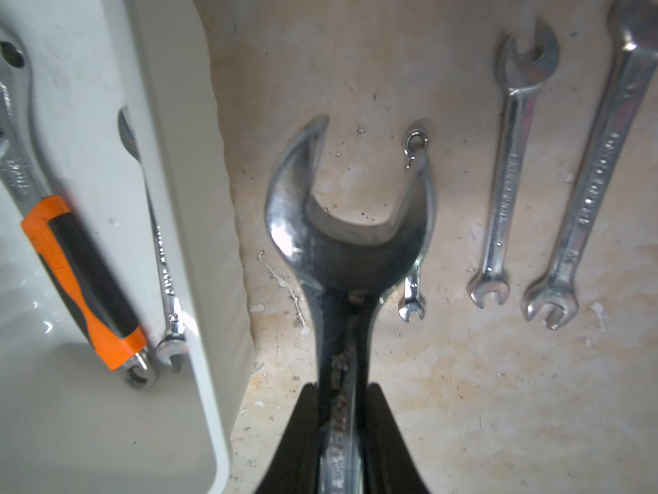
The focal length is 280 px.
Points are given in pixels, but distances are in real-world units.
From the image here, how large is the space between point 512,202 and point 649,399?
15.9 centimetres

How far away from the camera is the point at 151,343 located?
17.2cm

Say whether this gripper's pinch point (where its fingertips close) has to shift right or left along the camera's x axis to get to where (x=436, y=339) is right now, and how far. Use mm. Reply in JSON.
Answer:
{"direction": "right", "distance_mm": 65}

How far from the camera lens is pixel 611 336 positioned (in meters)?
0.159

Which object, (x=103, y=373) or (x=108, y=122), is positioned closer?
(x=108, y=122)

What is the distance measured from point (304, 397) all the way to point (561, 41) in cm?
16.0

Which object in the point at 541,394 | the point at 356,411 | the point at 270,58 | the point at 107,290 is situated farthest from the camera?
the point at 541,394

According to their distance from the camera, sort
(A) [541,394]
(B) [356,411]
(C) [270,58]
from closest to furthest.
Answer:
(B) [356,411] → (C) [270,58] → (A) [541,394]

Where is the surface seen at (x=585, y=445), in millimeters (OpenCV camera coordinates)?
(174, 126, 190)

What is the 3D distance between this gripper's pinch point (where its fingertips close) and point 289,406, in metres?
0.116

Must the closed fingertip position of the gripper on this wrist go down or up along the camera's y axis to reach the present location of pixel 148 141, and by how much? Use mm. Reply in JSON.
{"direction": "up", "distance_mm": 75}

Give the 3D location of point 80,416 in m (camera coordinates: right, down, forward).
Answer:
(-0.149, 0.094, 0.165)

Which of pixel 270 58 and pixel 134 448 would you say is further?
pixel 134 448

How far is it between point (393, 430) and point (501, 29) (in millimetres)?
141

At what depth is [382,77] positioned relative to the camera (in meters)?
0.120

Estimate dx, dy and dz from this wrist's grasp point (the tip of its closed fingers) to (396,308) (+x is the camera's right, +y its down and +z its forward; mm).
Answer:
(39, -16, 65)

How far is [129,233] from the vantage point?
15.1cm

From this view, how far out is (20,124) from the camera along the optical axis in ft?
0.411

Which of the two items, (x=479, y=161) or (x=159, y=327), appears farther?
(x=159, y=327)

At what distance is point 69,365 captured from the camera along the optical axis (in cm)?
17.7

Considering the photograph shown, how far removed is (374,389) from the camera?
0.084m

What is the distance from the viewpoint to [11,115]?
0.122 metres

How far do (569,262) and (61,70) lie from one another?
260mm

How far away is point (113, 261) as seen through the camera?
0.157 m

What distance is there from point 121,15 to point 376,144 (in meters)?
0.098

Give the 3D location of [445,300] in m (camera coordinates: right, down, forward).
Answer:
(0.065, 0.028, 0.157)

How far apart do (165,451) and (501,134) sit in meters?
0.231
